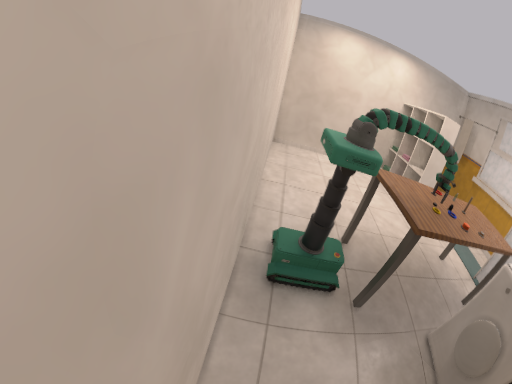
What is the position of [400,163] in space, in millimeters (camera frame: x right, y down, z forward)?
(2791, -551, 3366)

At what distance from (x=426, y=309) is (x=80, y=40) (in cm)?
223.6

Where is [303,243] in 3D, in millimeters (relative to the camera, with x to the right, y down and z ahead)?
(324, 351, 1377)

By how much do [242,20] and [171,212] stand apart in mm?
300

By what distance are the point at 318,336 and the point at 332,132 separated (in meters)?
1.227

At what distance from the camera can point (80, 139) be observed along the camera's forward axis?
0.250 feet

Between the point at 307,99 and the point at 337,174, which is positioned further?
the point at 307,99

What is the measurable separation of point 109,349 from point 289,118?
160.24 inches

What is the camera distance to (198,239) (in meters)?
0.353

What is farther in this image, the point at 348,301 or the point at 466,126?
the point at 466,126

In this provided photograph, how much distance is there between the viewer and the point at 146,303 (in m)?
0.182

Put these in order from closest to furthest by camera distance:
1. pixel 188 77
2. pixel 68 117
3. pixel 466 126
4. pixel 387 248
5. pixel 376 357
pixel 68 117 → pixel 188 77 → pixel 376 357 → pixel 387 248 → pixel 466 126

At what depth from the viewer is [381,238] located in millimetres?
1998

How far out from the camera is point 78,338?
3.05 inches

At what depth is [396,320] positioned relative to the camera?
1.136m

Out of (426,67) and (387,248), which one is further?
(426,67)

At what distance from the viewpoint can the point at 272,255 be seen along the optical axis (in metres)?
1.435

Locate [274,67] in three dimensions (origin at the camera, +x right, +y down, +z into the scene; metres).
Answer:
(0.090, -0.607, 0.898)

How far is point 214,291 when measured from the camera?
0.710 metres

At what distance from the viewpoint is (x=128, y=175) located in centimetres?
12.7

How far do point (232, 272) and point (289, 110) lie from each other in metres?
3.242

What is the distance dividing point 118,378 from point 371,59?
175.76 inches

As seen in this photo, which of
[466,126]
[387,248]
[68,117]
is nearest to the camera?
[68,117]
